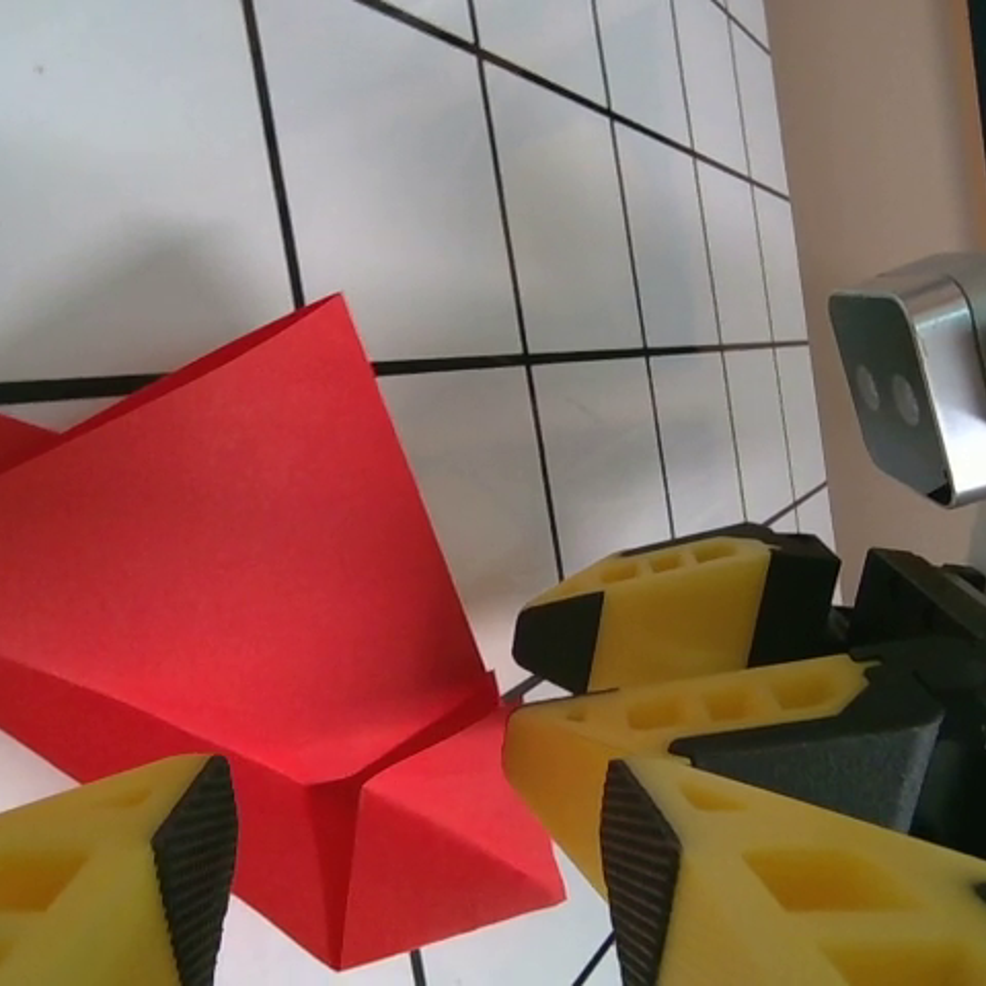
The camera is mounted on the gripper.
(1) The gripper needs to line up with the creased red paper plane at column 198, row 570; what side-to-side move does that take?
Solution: Left 0.038 m.
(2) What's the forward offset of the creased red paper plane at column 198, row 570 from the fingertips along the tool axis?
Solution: Around 0.052 m.
